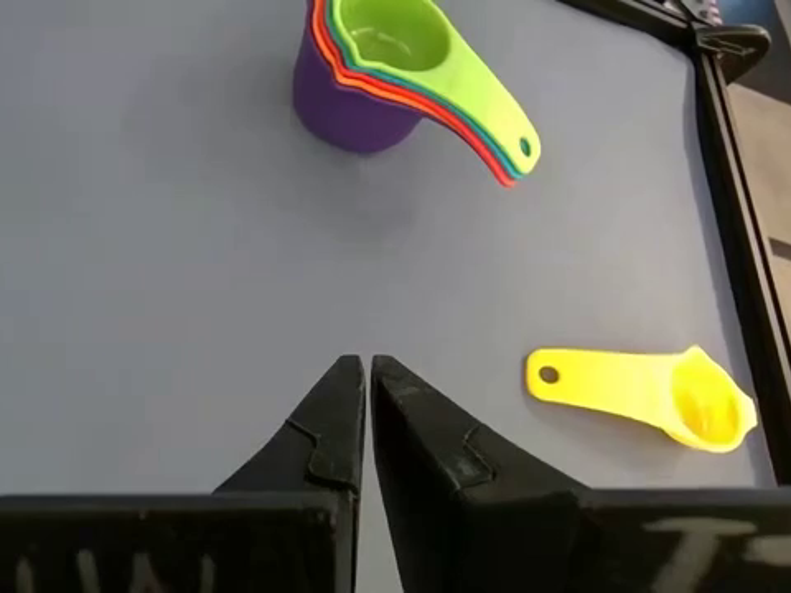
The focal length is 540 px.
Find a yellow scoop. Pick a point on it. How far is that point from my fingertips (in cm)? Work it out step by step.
Where the fingertips would meet: pixel (379, 386), depth ~ 10.9 cm
Yellow scoop: pixel (671, 392), depth ~ 29.5 cm
Ahead = object depth - fingertip depth = 29.5 - 10.9 = 18.6 cm
Right of the fingertips ~ 18.0 cm
Down from the fingertips ~ 3.6 cm
Total distance = sqrt(ahead**2 + right**2 + down**2) = sqrt(18.6**2 + 18.0**2 + 3.6**2) = 26.1 cm
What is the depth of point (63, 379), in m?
0.22
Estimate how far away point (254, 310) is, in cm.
25.9
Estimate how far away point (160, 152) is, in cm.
27.7
